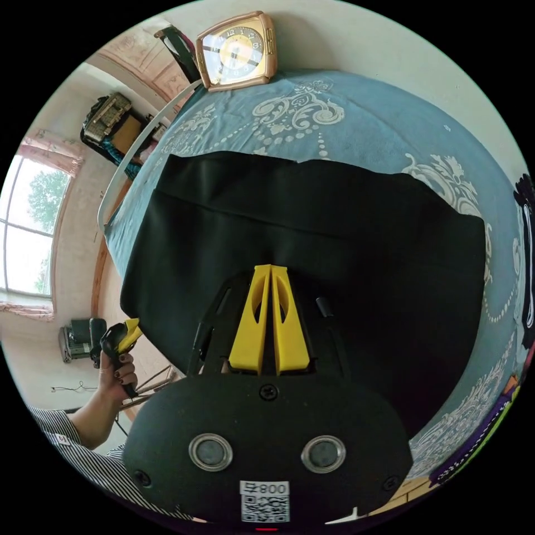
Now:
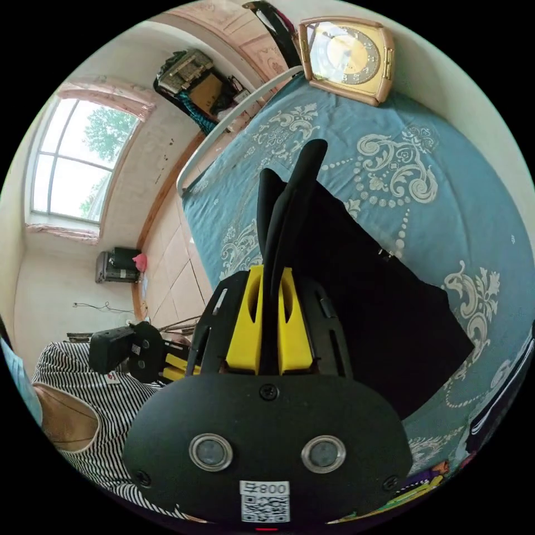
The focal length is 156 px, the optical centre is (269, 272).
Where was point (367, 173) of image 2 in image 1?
[266, 125]
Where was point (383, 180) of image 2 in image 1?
[283, 124]
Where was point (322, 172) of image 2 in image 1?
[222, 143]
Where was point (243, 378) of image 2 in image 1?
on the gripper
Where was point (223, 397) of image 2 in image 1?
on the gripper
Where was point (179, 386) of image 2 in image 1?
on the gripper
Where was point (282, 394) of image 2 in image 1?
on the gripper
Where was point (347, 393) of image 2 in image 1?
on the gripper
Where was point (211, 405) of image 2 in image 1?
on the gripper
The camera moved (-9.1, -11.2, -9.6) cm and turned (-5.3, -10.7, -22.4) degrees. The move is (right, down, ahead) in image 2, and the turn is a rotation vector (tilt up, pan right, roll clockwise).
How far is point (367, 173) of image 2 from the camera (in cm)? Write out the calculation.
In image 1: (266, 125)
Lens distortion: too large to triangulate
Depth by eye ~ 38.0 cm
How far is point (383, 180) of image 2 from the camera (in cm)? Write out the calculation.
In image 1: (283, 124)
Lens distortion: too large to triangulate
Depth by eye ~ 35.5 cm
